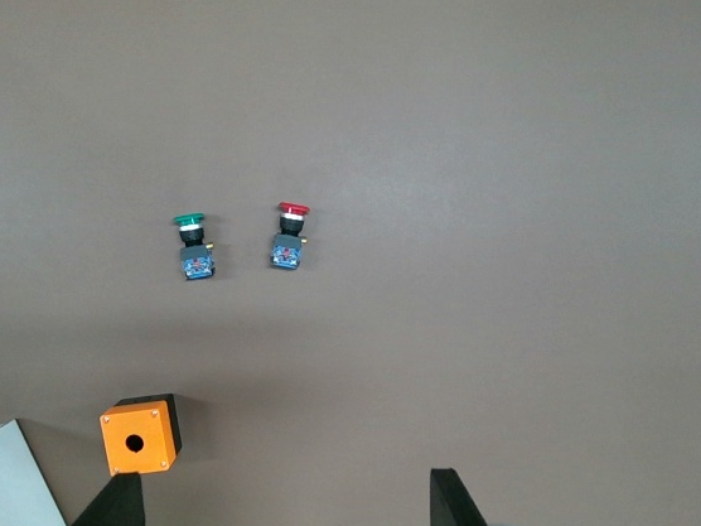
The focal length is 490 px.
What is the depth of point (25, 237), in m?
0.61
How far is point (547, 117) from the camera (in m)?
0.60
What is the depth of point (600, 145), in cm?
60.5
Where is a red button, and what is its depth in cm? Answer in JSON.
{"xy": [289, 236], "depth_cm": 59.2}
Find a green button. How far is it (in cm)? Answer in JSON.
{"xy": [193, 245], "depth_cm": 59.6}
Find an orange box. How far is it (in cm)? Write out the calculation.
Location: (140, 434)
Endpoints: (103, 444), (176, 431)
Span in the image = √((176 − 103)² + (444 − 431)²) = 74 px
True span ≈ 8.5 cm
Distance from the camera = focal length × true span / span in the image = 490 × 8.5 / 74 = 56.3 cm
